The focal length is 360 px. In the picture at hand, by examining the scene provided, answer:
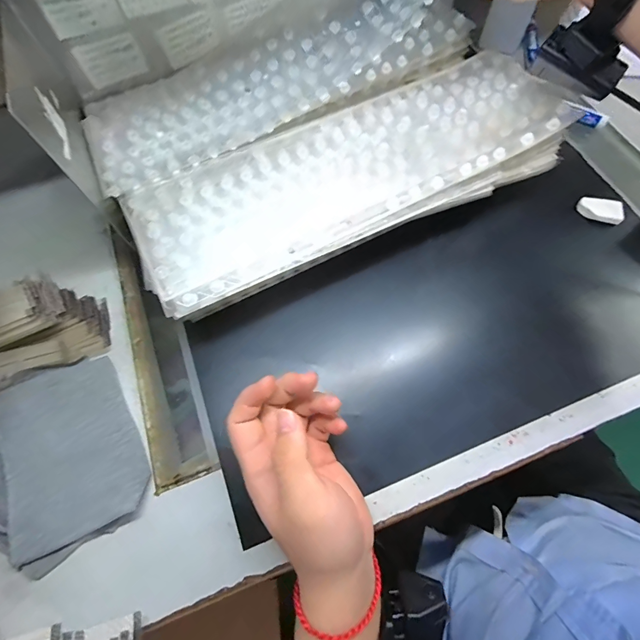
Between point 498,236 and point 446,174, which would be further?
point 498,236

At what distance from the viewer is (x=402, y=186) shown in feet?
1.052

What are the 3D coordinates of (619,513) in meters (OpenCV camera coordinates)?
(0.355, 0.230, 0.428)

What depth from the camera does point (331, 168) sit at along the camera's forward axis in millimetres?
327

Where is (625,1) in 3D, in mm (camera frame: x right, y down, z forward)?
(216, -226, 256)

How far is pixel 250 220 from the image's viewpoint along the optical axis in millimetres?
308

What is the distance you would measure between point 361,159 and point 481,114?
5.26 inches

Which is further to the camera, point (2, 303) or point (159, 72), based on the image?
point (159, 72)

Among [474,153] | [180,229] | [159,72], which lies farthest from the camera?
[159,72]

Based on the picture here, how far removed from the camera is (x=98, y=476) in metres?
0.277

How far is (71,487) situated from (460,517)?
42.7 centimetres

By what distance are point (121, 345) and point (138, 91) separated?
10.70 inches

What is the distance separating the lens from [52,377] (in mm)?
324

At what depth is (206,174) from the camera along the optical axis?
0.329m

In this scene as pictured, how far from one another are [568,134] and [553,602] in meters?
0.500

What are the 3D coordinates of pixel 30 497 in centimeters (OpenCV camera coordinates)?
(-22.0, 13.5, 27.4)

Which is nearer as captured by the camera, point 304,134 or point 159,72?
point 304,134

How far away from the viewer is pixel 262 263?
0.297 m

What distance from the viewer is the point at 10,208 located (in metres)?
0.451

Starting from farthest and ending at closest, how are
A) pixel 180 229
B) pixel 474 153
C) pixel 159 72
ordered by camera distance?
pixel 159 72 > pixel 474 153 > pixel 180 229

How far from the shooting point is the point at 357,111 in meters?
0.357

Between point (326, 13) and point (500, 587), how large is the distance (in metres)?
0.589

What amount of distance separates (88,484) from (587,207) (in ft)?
1.749
